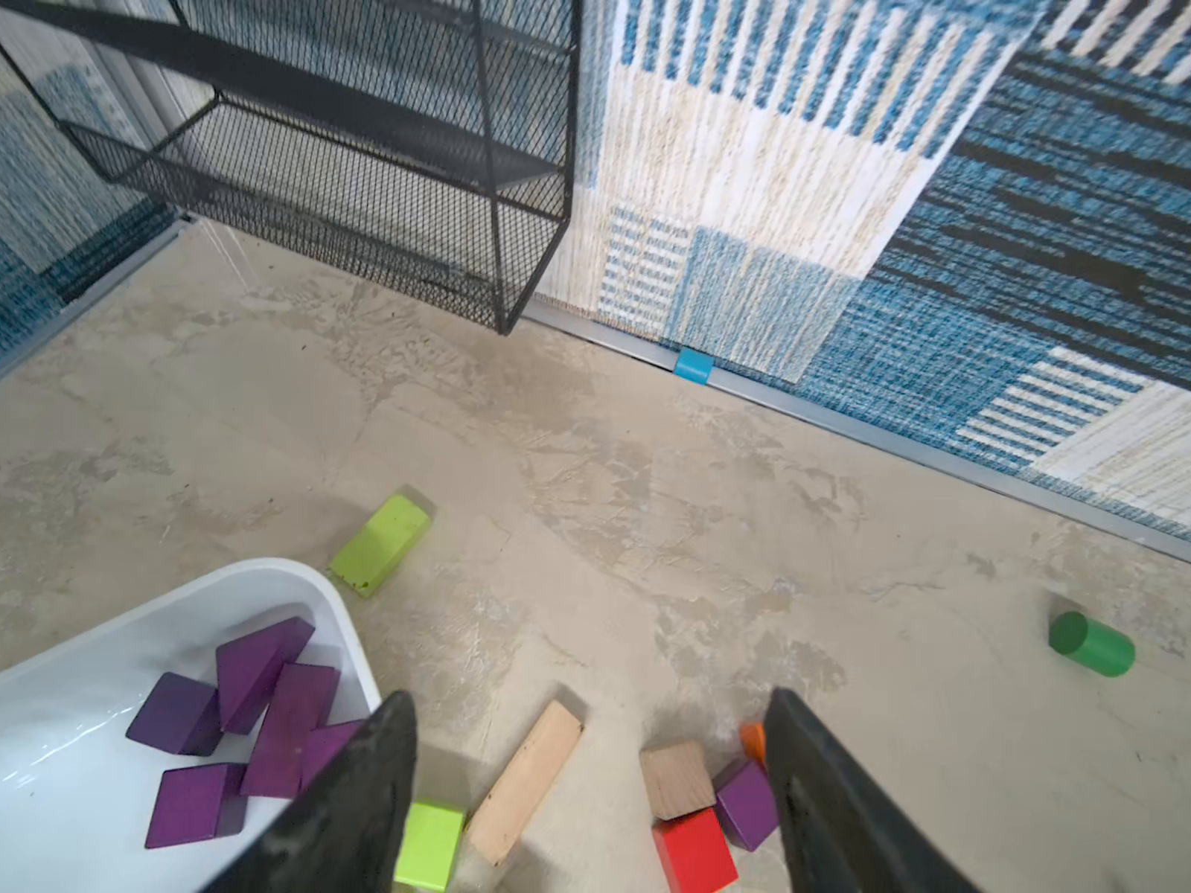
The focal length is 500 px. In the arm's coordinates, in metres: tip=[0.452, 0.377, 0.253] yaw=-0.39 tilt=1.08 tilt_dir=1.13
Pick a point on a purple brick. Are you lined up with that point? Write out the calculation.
Purple brick: pixel (176, 720)
Where the gripper would land if lowered vertically: (554, 788)
Offset right in the picture ≈ -0.194 m
Offset up in the picture ≈ 0.023 m
Picture right, in the arm's axes = (cos(yaw), sin(yaw)) = (cos(-0.39), sin(-0.39)) = (0.925, -0.380)
Picture up, in the arm's axes = (-sin(yaw), cos(yaw)) = (0.380, 0.925)
Move = offset right × picture right + offset up × picture up = -0.194 × (0.925, -0.380) + 0.023 × (0.380, 0.925) = (-0.171, 0.095) m
New position = tip + move = (0.452, 0.377) + (-0.171, 0.095) = (0.281, 0.472) m
Distance to move = √((-0.171)² + 0.095²) = 0.196 m
Lined up (within 0.02 m)? 0.196 ≥ 0.02, so no
